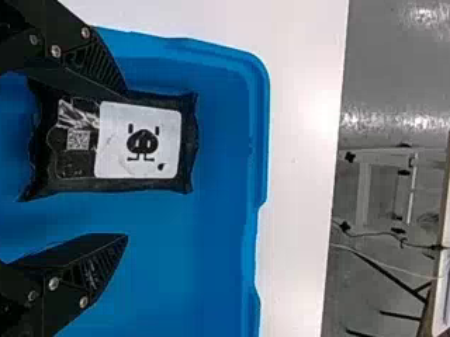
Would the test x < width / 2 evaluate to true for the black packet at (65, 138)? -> Yes
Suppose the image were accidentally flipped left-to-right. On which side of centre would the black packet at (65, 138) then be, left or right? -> Right
